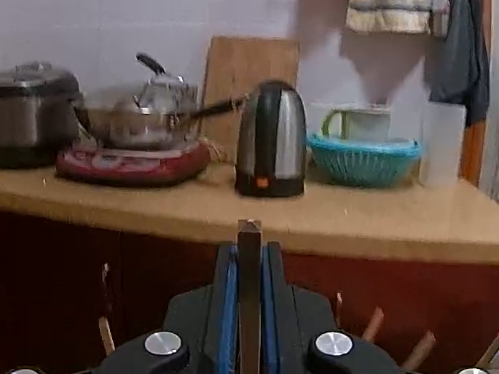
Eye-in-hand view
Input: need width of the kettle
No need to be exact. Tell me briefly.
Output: The width of the kettle is 14 centimeters.
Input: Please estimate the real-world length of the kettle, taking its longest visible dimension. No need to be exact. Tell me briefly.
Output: In real life, the kettle is about 23 centimeters long.
